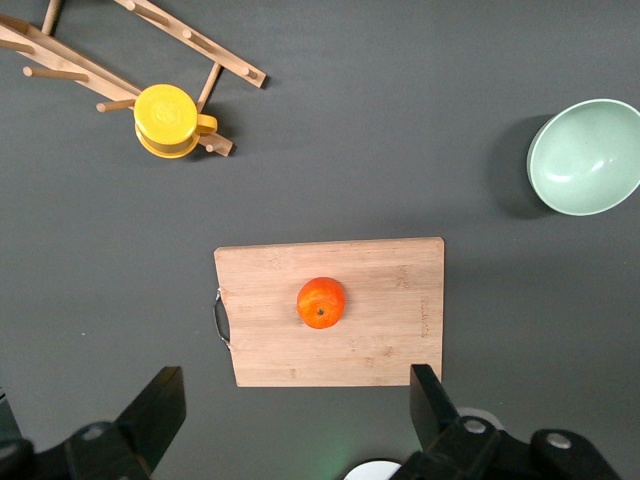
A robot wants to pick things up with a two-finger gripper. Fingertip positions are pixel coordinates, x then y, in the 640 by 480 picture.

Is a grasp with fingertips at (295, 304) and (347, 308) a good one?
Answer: Yes

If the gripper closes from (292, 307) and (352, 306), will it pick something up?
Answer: Yes

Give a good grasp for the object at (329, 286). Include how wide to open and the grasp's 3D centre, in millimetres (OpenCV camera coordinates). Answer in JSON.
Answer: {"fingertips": [[292, 294], [351, 307]], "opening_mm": 85, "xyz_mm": [-2, 80, 549]}

